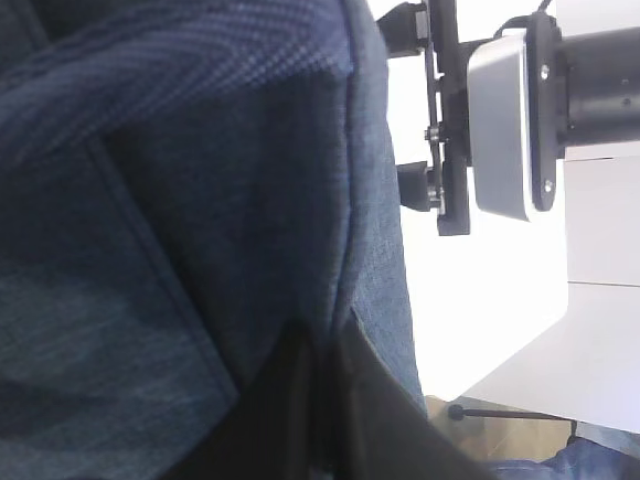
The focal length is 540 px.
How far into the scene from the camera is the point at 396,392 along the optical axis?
8.8 centimetres

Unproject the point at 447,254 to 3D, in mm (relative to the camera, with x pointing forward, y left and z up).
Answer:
(510, -119, -13)

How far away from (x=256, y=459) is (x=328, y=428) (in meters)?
0.041

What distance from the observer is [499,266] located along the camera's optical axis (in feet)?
2.021

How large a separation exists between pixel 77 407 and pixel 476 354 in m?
0.500

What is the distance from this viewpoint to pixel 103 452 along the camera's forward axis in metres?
0.116

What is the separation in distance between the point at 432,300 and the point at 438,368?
6.2cm

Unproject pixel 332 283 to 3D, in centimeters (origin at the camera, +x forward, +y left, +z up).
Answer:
(10.4, -0.2, -0.8)

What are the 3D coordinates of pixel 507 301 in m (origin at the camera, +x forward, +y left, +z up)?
(0.634, -0.215, -0.071)

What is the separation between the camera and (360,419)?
0.080 metres

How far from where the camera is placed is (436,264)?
0.492 m

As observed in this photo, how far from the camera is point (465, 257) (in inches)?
21.36

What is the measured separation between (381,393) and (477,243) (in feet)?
1.646

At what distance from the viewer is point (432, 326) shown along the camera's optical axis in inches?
19.11

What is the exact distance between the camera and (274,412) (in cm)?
8.2

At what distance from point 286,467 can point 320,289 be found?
0.136 ft

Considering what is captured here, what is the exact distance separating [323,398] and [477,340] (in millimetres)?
488

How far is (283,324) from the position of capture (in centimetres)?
11.4
